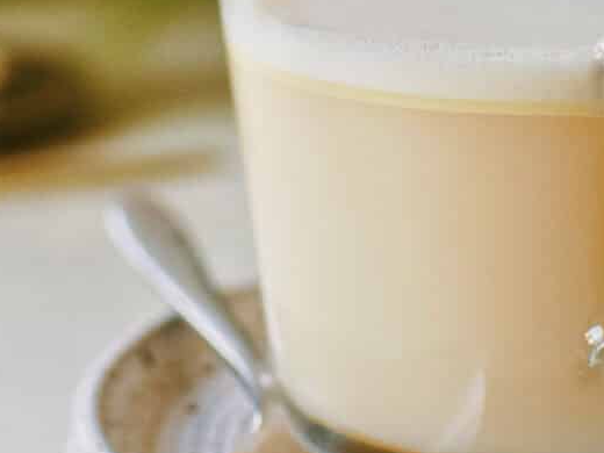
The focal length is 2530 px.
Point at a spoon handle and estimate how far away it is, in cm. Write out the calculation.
Pixel: (184, 283)
Endpoints: (120, 196), (261, 392)
Size in the image = sqrt((261 - 120)^2 + (392 - 196)^2) = 241 px
Real size: about 4.3 cm
Depth = focal length * real size / size in the image = 2530 * 4.3 / 241 = 45.1 cm
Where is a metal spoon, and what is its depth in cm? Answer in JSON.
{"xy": [273, 436], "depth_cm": 40.6}
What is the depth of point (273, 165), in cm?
40.1
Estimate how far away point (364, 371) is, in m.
0.395
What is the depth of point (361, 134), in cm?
38.1
